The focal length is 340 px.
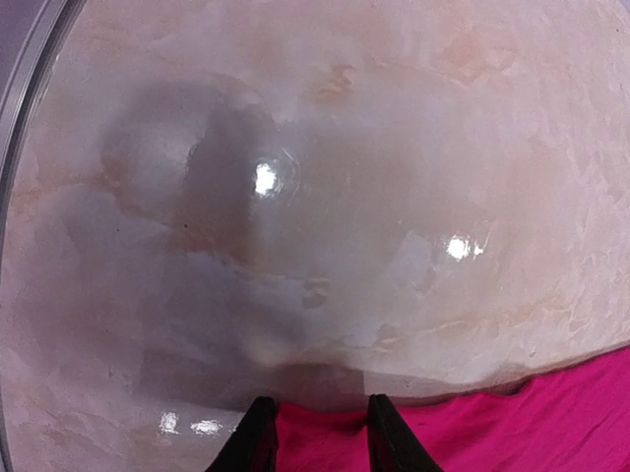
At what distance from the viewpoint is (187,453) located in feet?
0.306

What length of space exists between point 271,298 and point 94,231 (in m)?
0.052

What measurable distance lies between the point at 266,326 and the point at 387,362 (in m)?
0.042

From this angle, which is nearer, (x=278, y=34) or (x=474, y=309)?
(x=278, y=34)

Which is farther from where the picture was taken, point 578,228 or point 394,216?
point 578,228

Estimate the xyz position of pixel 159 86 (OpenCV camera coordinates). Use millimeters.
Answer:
(-39, -38, 77)

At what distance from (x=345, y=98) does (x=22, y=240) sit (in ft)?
0.326

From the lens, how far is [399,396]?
0.356ft

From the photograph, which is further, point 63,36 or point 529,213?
point 529,213

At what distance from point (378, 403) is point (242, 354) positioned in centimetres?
4.1

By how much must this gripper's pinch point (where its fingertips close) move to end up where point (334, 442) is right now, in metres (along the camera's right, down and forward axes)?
(0.007, 0.017, 0.007)

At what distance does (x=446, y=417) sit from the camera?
11.1 centimetres

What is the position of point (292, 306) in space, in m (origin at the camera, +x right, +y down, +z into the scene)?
(-0.006, 0.020, 0.094)

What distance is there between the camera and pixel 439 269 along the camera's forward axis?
104 millimetres

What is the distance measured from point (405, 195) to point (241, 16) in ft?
0.225

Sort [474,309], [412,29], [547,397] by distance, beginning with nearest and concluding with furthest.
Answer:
[412,29] → [474,309] → [547,397]

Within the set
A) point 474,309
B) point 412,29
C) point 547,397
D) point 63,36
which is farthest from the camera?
point 547,397

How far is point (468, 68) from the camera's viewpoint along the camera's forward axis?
0.317 ft

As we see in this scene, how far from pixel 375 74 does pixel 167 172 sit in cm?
6.3

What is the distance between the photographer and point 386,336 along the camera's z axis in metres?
0.103

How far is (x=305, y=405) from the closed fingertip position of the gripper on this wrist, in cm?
0.8

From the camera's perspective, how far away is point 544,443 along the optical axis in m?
0.140

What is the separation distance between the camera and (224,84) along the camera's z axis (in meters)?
0.081

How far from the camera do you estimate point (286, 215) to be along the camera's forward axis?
0.295 ft

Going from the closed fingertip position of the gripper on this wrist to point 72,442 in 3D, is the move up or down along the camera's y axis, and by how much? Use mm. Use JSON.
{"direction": "down", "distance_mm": 20}

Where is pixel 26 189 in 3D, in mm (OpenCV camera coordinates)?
(-79, -12, 71)

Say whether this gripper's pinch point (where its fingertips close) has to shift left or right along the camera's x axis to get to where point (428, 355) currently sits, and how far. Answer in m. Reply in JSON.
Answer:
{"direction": "right", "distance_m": 0.039}
